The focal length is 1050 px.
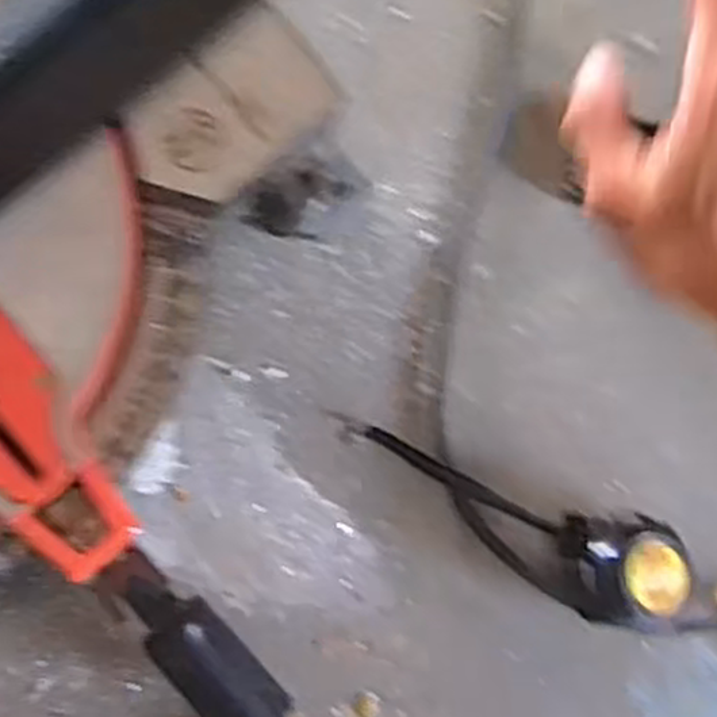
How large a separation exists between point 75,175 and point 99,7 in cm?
6.9

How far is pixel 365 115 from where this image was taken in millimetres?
579

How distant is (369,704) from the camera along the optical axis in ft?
1.793

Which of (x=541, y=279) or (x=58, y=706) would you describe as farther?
(x=541, y=279)

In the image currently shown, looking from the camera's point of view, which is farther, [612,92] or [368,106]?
[368,106]

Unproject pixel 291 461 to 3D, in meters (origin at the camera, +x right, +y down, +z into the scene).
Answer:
(-0.036, 0.056, 0.552)

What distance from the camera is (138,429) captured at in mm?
495

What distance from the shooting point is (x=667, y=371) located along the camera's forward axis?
0.587 metres

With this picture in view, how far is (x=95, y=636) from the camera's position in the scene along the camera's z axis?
52.3 centimetres

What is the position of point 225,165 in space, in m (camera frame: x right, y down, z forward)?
(-0.062, -0.086, 0.488)

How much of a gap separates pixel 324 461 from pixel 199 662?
0.131 meters

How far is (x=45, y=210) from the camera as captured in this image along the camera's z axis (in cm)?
46.4

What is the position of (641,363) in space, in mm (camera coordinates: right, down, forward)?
(150, 5, 586)

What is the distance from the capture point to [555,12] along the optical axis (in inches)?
23.65

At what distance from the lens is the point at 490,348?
0.581 m

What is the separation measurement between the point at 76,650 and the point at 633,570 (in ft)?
0.952

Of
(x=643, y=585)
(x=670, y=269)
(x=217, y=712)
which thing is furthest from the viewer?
(x=643, y=585)

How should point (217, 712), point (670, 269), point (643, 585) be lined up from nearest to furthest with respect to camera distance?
point (670, 269)
point (217, 712)
point (643, 585)

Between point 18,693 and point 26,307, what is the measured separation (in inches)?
8.03

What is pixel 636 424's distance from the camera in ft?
1.928

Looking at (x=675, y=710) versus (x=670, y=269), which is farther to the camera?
(x=675, y=710)

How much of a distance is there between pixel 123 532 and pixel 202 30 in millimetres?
229
